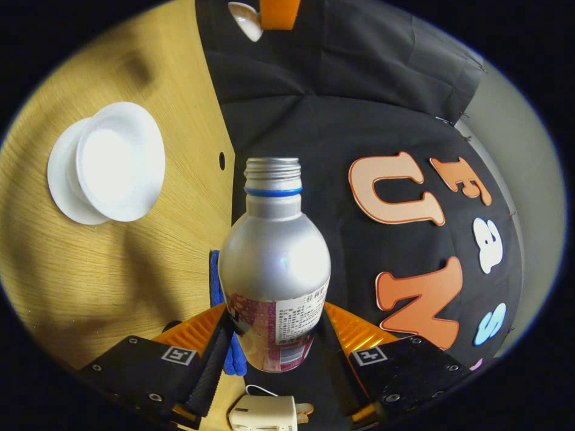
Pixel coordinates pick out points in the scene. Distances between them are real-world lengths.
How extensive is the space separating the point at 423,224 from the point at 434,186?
188 mm

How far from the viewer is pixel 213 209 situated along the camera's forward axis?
39.1cm

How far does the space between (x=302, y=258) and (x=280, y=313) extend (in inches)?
1.34

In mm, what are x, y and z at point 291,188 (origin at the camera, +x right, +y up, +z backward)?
(2, 14, -85)

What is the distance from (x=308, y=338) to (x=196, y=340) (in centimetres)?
7.1

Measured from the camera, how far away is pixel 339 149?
22.06 inches

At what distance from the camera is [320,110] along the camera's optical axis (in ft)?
1.86

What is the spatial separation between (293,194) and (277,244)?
0.03m

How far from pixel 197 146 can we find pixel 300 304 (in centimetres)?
36.5

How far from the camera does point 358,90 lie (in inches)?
22.12

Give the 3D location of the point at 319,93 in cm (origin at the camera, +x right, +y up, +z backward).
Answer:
(12.4, 49.9, -56.8)

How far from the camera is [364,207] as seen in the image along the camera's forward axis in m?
0.49

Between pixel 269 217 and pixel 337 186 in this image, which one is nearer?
pixel 269 217

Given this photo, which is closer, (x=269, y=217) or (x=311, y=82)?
(x=269, y=217)

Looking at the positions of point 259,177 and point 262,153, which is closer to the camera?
point 259,177

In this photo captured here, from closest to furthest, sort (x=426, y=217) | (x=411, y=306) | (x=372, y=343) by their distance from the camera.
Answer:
1. (x=372, y=343)
2. (x=411, y=306)
3. (x=426, y=217)

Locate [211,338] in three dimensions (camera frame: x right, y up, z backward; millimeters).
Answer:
(-41, -77, -80)

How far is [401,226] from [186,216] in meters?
0.50

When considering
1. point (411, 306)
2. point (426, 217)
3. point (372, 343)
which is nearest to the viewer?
point (372, 343)

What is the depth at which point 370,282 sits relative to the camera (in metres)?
0.41

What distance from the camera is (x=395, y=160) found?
553 millimetres

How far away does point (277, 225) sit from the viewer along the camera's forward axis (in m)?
0.09

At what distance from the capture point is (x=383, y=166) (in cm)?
54.3
